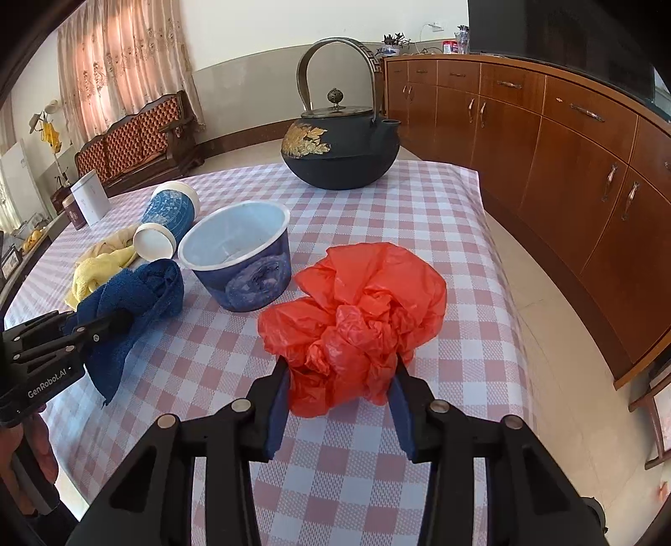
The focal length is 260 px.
Query: what depth is the red plastic bag seen at [357, 311] at
Result: ~98 millimeters.
Query: What's the distance from my viewpoint to point [377, 77]?
Result: ~189 millimeters.
Query: I'm trying to figure out if point [293, 424] or point [326, 225] is closer to the camera. Which?
Result: Point [293, 424].
Query: How far are point [293, 424] and the red plastic bag seen at [357, 311] from each other?
Result: ~76 millimeters.
Query: How much distance separates the camera from point [489, 270]?
Result: ~185 millimeters.
Query: what's the real distance point [183, 204] to point [489, 270]
Result: ~313 millimeters.
